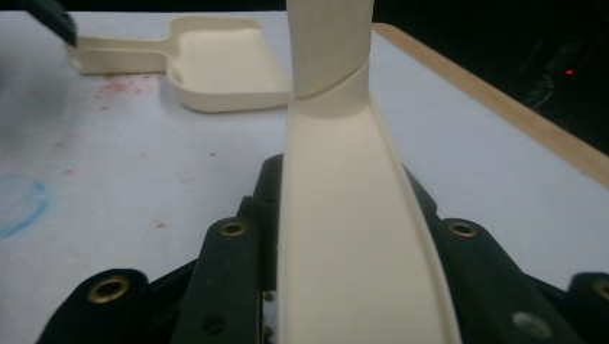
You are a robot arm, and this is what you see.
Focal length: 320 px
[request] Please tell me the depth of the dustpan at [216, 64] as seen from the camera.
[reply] 0.305 m
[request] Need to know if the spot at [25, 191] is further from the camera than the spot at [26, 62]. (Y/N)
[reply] N
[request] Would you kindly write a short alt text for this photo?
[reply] A black gripper holds a cream-coloured piece above a marked white table, with a cream scoop-like object lying behind it.
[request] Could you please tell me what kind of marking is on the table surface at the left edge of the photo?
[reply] A blue curved smudge
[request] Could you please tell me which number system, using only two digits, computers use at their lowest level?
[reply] Binary
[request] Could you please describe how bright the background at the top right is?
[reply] Very dark
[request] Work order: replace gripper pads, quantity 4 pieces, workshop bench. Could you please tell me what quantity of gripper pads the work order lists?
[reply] The work order lists 4 pieces.
